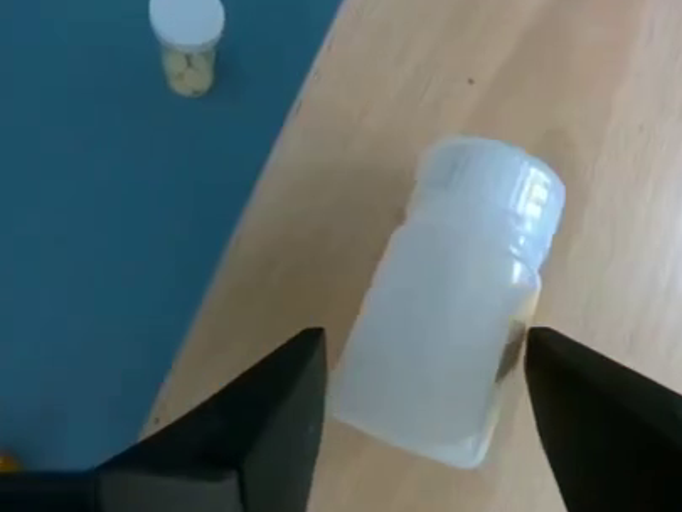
Given 0.4 meters, is the point at (127, 4) nearer the camera than that?
Yep
Tell me if the point at (34, 467) is farther away than the point at (186, 356).
Yep
What's the z-distance of the point at (261, 494) from the camera (m)?
Looks like 0.07 meters.
Is it the case that the cap seen at (500, 192) lies farther from the camera than the point at (376, 100)?
Nope
Estimate depth: the white bottle seen at (445, 361). Measure in m.
Estimated at 0.10 meters.
From the camera, how far is the point at (396, 241) (m)?
Roughly 0.11 meters from the viewpoint.
Could you estimate how far the point at (660, 388) is from the camera (m)?
I'd say 0.07 meters.
